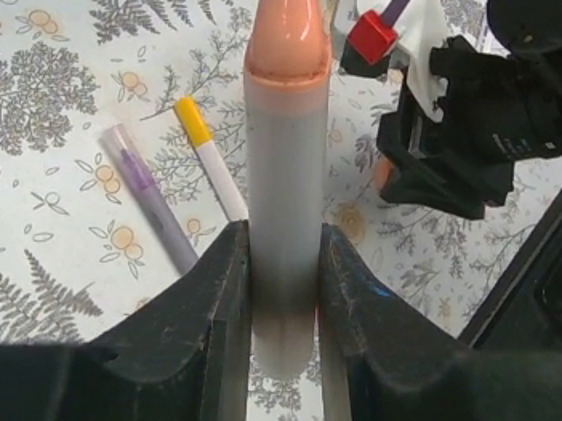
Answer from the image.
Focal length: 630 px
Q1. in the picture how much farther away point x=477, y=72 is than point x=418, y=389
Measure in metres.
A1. 0.28 metres

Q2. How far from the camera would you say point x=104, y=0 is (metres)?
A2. 0.37 metres

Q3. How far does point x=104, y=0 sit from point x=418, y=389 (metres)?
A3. 0.37 metres

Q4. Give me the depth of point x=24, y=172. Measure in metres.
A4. 0.32 metres

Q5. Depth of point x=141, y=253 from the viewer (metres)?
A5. 0.34 metres

